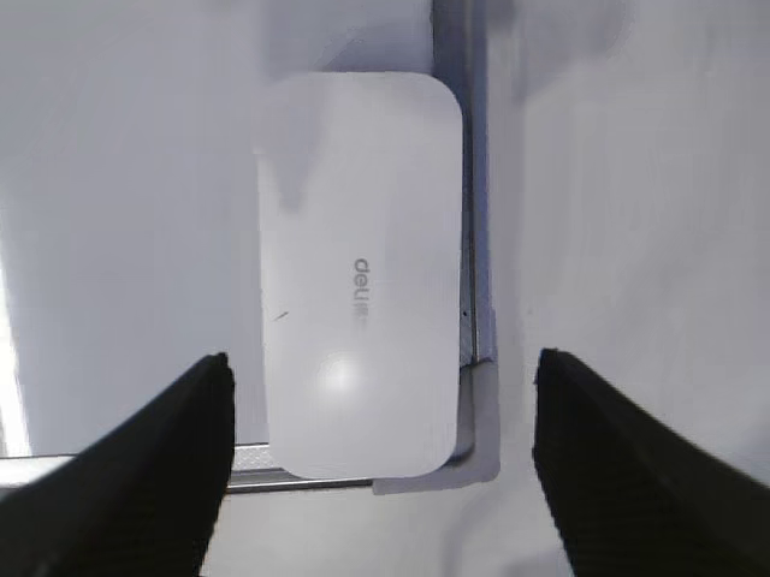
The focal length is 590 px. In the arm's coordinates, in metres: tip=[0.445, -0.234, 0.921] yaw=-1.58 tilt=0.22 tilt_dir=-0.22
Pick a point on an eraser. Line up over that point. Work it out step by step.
Eraser: at (359, 309)
Where the gripper would land: (369, 312)
Error right in the image ≈ -0.003 m
Error up in the image ≈ 0.001 m
Image right, in the arm's axes = (cos(yaw), sin(yaw)) = (cos(-1.58), sin(-1.58)) = (-0.009, -1.000)
Image up, in the arm's axes = (-sin(yaw), cos(yaw)) = (1.000, -0.009)
Move = error right · image right + error up · image up = -0.003 · (-0.009, -1.000) + 0.001 · (1.000, -0.009) = (0.001, 0.003) m
Target = tip + move = (0.445, -0.234) + (0.001, 0.003) = (0.446, -0.231) m
Length of the move = √(0.001² + 0.003²) = 0.003 m
Already lined up (within 0.02 m)? 0.003 < 0.02, so yes
